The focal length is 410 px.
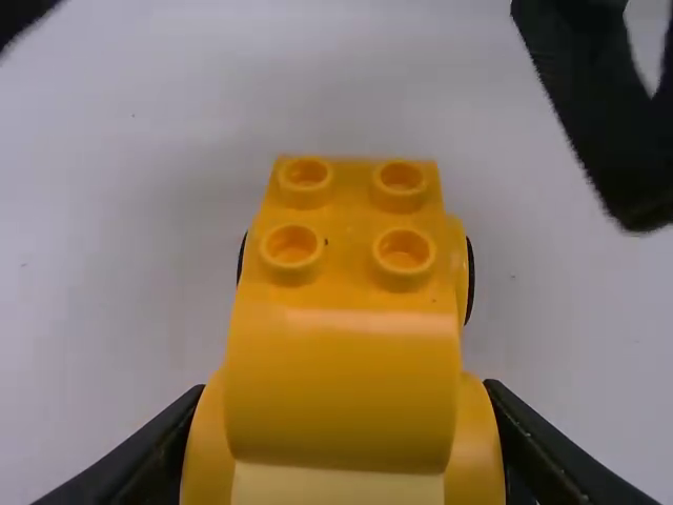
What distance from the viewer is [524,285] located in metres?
0.13

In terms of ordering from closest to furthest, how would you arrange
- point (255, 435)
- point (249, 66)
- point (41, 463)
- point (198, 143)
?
point (255, 435), point (41, 463), point (198, 143), point (249, 66)

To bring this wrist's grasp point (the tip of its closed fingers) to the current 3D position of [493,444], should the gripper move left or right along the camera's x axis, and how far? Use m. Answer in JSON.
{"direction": "right", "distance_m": 0.023}

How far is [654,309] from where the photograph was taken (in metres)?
0.13

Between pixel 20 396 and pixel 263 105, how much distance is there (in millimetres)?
155

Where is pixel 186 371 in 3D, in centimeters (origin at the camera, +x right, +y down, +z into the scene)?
(-4.5, 3.3, 11.5)

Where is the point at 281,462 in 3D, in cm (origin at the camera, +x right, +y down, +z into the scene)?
(-1.0, 3.2, 6.3)

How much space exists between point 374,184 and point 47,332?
0.374 ft

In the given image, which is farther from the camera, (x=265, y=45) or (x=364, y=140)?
(x=265, y=45)

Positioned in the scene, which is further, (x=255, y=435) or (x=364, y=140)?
(x=364, y=140)

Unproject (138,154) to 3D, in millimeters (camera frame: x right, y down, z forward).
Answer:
(-92, -45, 180)

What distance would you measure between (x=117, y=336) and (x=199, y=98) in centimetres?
13.7

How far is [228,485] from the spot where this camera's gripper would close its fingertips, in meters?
0.04

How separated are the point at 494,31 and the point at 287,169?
9.89 inches

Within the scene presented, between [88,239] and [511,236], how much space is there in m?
0.15

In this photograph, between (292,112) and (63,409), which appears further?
(292,112)

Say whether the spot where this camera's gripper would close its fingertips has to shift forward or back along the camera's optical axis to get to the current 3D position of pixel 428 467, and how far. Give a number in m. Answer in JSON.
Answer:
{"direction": "back", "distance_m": 0.033}

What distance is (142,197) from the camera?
0.532ft

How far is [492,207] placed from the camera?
0.518 ft

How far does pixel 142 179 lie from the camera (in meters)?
0.17

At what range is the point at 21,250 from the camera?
144 mm

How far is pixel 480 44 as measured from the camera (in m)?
0.25

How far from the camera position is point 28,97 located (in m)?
0.21

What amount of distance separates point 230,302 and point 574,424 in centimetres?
10.3

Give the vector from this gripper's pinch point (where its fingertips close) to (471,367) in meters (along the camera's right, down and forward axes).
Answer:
(0.035, -0.003, 0.021)

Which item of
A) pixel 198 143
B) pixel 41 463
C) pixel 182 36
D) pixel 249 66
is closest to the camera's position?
pixel 41 463

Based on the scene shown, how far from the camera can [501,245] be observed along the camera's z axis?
0.477 ft
